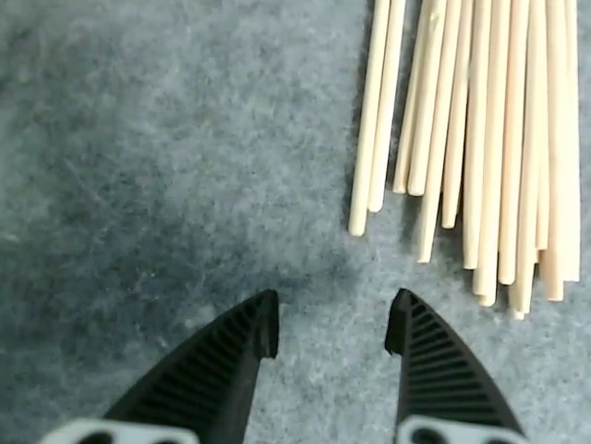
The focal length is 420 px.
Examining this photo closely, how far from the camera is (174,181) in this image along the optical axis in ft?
0.459

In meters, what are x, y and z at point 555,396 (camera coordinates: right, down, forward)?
(0.086, 0.060, 0.143)

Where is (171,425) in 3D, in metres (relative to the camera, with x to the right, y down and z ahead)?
(-0.025, 0.038, 0.079)

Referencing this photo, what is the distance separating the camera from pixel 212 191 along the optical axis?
0.462ft

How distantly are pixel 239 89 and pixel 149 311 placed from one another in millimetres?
81

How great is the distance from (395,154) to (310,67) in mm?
44

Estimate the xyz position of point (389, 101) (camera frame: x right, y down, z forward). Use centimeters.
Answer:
(3.0, -4.3, 14.9)

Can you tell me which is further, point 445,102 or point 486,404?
point 445,102

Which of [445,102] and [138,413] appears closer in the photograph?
[138,413]

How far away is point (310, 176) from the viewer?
0.146m

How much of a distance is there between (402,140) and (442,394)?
90mm

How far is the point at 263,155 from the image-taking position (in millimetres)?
145

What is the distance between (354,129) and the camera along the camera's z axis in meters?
0.150

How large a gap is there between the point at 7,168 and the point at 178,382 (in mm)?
98

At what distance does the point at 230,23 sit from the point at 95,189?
7.5 centimetres

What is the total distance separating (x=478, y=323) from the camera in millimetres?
144

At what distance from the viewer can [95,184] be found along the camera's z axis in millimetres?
137

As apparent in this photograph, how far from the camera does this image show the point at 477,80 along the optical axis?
0.145 metres

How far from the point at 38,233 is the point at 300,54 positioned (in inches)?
4.22

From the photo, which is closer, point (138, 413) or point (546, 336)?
point (138, 413)

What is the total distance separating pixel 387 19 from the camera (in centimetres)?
15.4
